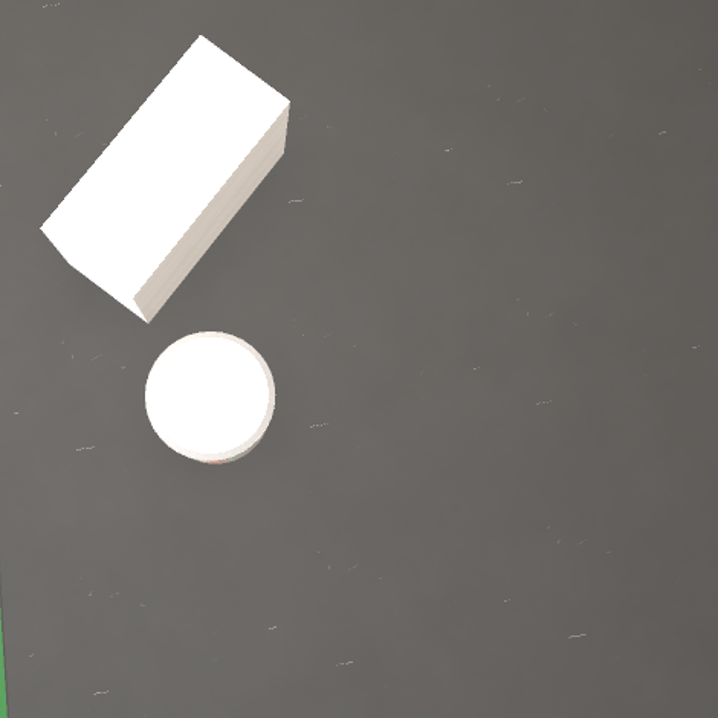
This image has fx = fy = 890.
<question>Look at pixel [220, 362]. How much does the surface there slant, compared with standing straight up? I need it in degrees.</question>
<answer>90°</answer>
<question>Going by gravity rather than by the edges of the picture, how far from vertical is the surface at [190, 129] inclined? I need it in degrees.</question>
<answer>90°</answer>
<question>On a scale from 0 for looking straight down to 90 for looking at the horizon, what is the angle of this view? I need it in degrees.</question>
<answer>11°</answer>
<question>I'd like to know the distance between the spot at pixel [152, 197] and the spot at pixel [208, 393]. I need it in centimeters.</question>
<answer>12.7 cm</answer>
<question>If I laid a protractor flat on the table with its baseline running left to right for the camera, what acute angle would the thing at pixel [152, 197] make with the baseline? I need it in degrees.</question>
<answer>54°</answer>
